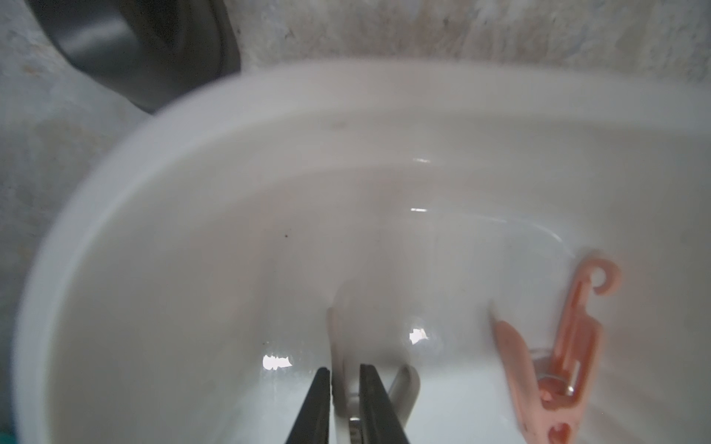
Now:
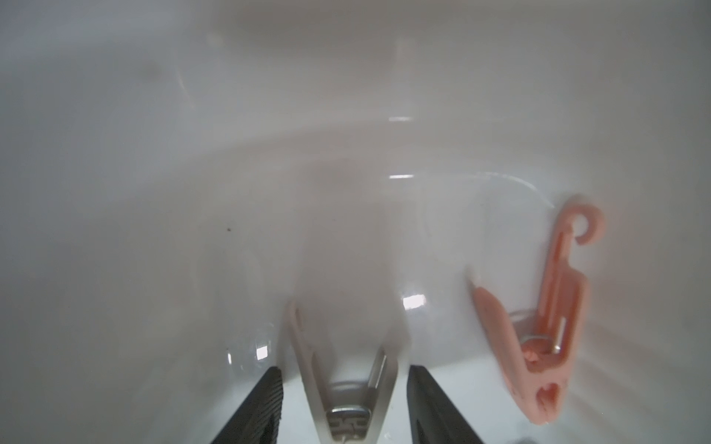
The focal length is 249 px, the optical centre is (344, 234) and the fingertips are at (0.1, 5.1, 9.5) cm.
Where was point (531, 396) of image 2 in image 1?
[544, 434]
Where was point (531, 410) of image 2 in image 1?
out of view
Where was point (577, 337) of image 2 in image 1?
[590, 381]
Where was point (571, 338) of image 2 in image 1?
[585, 381]
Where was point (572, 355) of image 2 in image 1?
[585, 398]
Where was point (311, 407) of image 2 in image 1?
[336, 410]
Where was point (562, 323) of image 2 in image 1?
[576, 366]
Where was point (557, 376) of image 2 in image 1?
[569, 417]
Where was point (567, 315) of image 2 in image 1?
[582, 359]
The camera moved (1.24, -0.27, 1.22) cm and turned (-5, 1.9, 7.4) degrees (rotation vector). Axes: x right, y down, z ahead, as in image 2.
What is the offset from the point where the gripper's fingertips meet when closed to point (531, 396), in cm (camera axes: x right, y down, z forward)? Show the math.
In image 1: (544, 434)
Lens distortion: small, but non-square pixels can throw off triangulation
Estimated depth ~ 9.0 cm
Right of the camera ~ 6.8 cm
Down from the camera ~ 5.5 cm
Offset = (right, down, depth) - fingertips = (6.8, 5.5, 9.0) - (0.1, 5.1, 9.5) = (6.7, 0.4, -0.5) cm
Would closing now pinch that exact spot? no
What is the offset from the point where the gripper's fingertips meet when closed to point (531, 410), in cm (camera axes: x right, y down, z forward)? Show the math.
In image 1: out of view, so can't triangulate
Estimated depth ~ 9.3 cm
Right of the camera ~ 7.0 cm
Down from the camera ~ 6.1 cm
Offset = (right, down, depth) - fingertips = (7.0, 6.1, 9.3) - (0.1, 5.1, 9.5) = (6.9, 1.0, -0.2) cm
Would closing now pinch that exact spot? no
